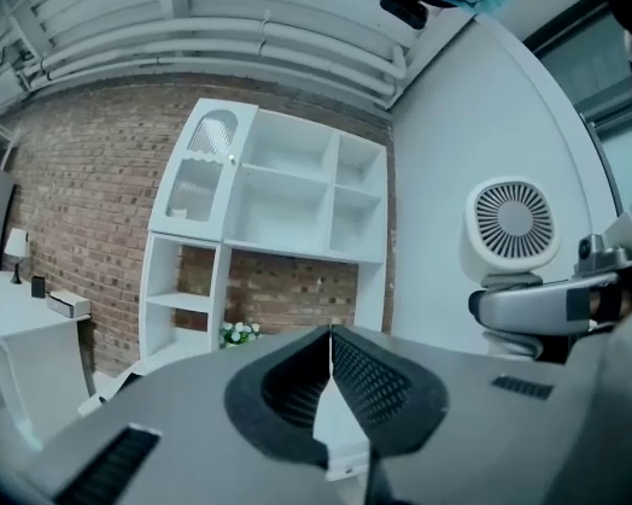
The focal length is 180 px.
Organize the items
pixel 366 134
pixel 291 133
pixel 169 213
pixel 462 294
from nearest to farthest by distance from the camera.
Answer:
pixel 169 213 < pixel 462 294 < pixel 291 133 < pixel 366 134

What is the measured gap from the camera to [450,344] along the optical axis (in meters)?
0.737

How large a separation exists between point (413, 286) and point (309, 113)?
142.5cm

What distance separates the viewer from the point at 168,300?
1.977 feet

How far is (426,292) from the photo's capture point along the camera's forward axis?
94.0cm

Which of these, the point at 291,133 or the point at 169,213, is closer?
the point at 169,213

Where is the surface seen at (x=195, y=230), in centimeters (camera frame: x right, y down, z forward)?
(-44.3, -7.3, 61.1)

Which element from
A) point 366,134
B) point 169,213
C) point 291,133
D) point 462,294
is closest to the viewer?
point 169,213

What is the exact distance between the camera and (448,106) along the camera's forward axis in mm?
776

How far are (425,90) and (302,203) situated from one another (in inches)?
51.91

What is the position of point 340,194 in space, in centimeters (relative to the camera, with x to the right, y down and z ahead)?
(12.1, -28.7, 86.4)

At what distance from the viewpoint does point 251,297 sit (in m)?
0.955

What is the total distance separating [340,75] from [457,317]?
167.6 centimetres

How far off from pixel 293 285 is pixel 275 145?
2.720 feet

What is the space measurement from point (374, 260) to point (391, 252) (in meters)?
0.479

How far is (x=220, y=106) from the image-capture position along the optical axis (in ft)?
2.160

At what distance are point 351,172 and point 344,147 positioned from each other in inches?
8.22

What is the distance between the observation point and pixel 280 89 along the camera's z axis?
1101mm

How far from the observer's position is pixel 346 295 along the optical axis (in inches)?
43.19

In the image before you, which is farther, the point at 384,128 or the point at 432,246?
the point at 384,128

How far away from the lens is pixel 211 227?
2.054 ft

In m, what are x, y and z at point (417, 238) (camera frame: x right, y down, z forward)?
(0.644, -0.085, 1.045)
